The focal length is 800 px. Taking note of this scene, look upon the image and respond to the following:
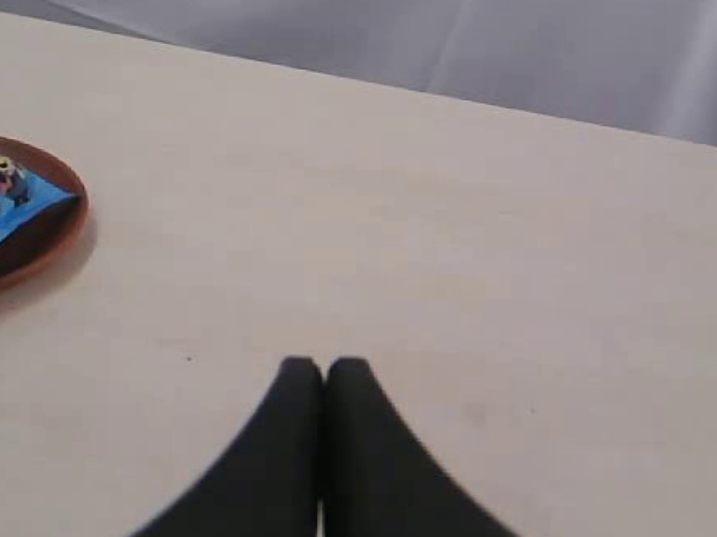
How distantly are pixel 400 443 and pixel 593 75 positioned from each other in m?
0.854

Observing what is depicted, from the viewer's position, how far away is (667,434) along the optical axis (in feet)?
1.350

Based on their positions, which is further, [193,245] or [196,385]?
[193,245]

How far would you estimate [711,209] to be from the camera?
61.4cm

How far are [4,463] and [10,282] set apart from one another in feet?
0.329

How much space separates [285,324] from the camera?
412 mm

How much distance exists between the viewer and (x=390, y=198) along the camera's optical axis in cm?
53.3

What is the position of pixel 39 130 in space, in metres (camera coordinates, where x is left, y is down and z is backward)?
(0.210, -0.091, -0.510)

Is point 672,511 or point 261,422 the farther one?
point 672,511

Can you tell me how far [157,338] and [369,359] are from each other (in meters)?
0.105

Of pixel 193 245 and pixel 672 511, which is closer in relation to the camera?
pixel 672 511

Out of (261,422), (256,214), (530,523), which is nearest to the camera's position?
(261,422)

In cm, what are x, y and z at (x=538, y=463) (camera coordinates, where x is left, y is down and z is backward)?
(-8.1, 8.8, -37.7)

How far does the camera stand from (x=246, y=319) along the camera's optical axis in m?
0.409

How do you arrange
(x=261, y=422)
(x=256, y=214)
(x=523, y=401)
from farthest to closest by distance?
(x=256, y=214), (x=523, y=401), (x=261, y=422)

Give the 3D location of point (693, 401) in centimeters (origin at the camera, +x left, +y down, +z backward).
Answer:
(-17.3, 6.8, -43.6)

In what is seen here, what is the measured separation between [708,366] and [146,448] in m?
0.308

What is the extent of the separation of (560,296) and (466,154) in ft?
0.542

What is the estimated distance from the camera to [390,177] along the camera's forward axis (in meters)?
0.555

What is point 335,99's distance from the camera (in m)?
0.640

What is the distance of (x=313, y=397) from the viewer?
0.102 meters

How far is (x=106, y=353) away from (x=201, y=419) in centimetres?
5.8

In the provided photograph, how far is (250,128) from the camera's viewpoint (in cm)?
57.1
